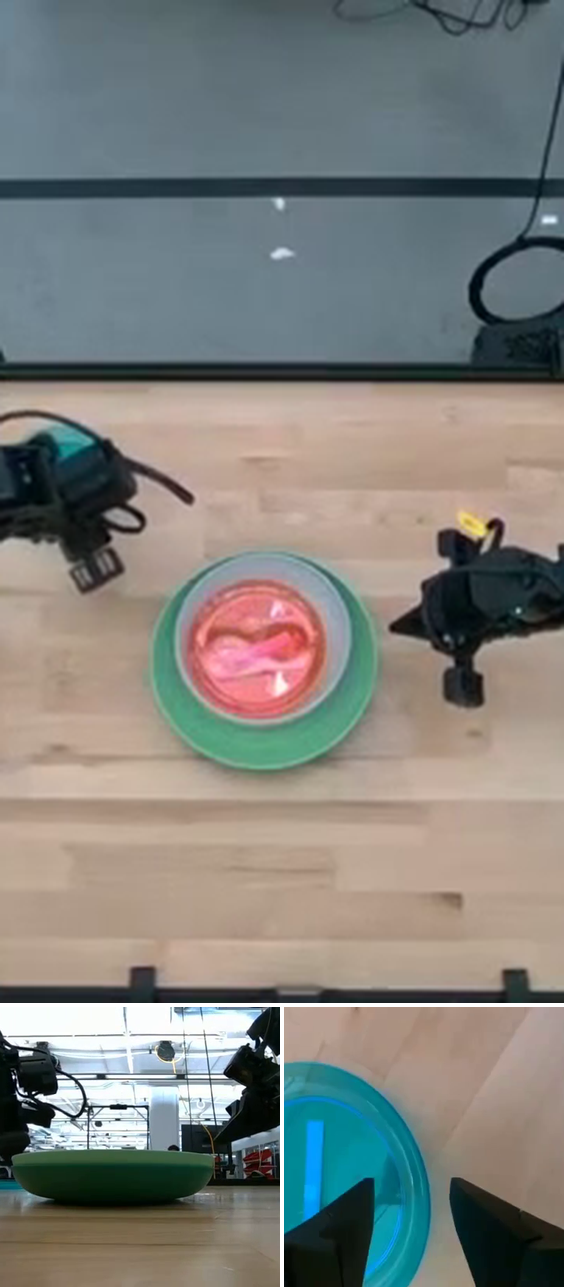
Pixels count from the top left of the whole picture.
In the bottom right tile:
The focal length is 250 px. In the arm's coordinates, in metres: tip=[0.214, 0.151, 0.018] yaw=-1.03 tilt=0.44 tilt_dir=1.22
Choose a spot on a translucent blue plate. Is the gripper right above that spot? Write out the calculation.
Translucent blue plate: pixel (313, 1163)
Going straight down, the gripper lands at: (422, 1184)
Error right in the image ≈ -0.065 m
Error up in the image ≈ 0.010 m
Image right, in the arm's axes = (cos(yaw), sin(yaw)) = (cos(-1.03), sin(-1.03)) = (0.515, -0.857)
Image up, in the arm's axes = (-sin(yaw), cos(yaw)) = (0.857, 0.515)
Move = error right × image right + error up × image up = -0.065 × (0.515, -0.857) + 0.010 × (0.857, 0.515) = (-0.025, 0.061) m
New position = tip + move = (0.214, 0.151) + (-0.025, 0.061) = (0.189, 0.212) m
Distance to move = √((-0.025)² + 0.061²) = 0.066 m
Lined up (within 0.02 m)? 0.066 ≥ 0.02, so no
